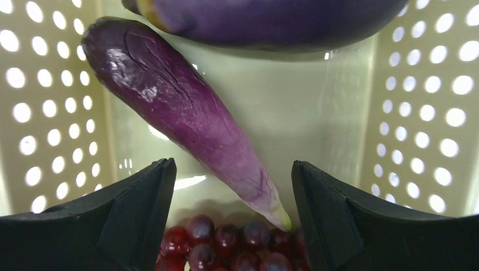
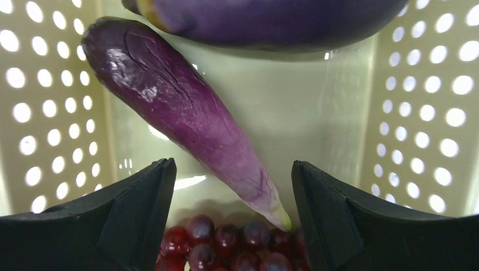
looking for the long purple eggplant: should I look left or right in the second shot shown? left
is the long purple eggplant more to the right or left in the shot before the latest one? left
